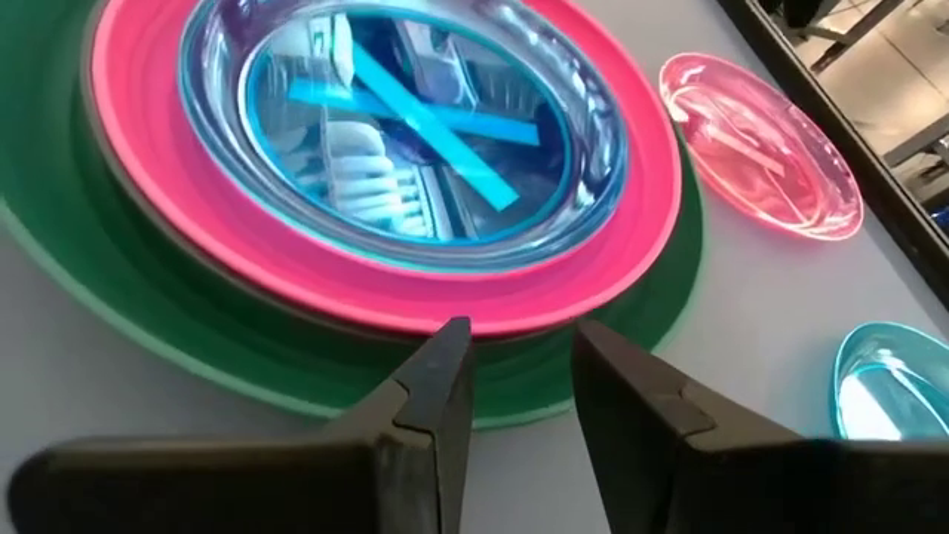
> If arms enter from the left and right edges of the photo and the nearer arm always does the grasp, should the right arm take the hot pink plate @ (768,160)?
yes
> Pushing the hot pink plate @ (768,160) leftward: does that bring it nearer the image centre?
yes
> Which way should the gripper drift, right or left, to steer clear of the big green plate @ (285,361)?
right
